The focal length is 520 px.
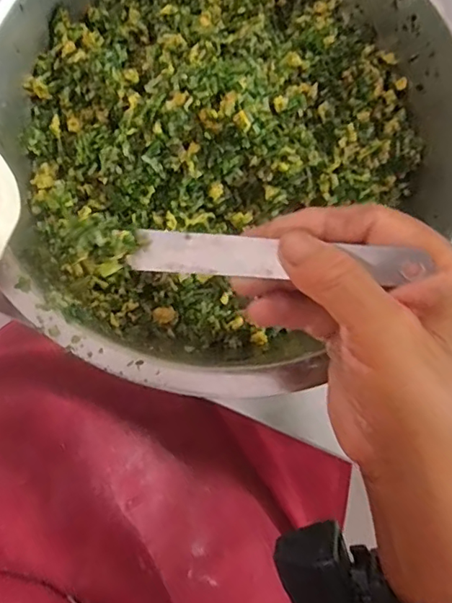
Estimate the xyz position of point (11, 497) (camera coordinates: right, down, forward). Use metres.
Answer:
(-0.135, 0.123, 0.312)

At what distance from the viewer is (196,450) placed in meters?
0.42

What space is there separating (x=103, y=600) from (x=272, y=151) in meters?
0.27

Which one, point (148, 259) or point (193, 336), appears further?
point (193, 336)

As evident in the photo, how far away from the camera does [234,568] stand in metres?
0.38

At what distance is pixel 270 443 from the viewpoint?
0.43 metres

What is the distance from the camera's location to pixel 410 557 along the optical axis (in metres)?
0.20

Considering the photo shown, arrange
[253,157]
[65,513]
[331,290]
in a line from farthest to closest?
[65,513], [253,157], [331,290]

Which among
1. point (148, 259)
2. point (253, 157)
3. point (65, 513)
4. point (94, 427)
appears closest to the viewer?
point (148, 259)

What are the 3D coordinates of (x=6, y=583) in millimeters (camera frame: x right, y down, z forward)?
(-126, 162, 286)

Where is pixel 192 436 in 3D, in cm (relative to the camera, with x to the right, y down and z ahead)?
(-2.9, 10.7, 41.9)

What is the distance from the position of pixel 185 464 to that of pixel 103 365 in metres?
0.19

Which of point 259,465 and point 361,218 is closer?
point 361,218

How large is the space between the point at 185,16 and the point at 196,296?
0.17 metres

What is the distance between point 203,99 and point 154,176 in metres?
0.04

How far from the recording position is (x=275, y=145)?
0.925ft

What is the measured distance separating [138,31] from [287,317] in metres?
0.20

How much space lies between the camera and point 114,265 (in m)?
0.24

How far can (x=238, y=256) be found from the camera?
0.747 ft

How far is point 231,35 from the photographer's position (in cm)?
29.3

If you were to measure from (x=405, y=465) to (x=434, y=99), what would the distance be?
0.720 ft

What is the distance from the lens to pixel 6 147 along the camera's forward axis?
0.938ft

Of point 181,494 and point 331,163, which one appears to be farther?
point 181,494
